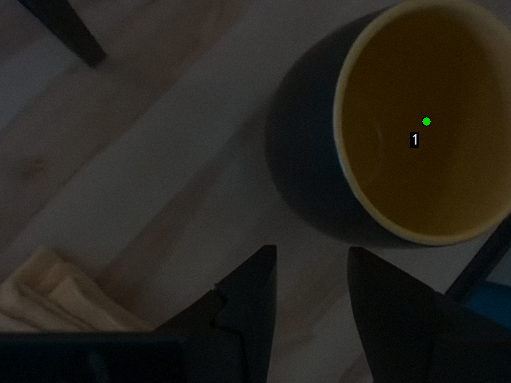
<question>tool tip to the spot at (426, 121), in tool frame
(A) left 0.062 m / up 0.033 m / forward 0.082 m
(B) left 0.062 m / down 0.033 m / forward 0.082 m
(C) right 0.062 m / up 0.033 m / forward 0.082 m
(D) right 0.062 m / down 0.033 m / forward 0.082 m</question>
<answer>C</answer>
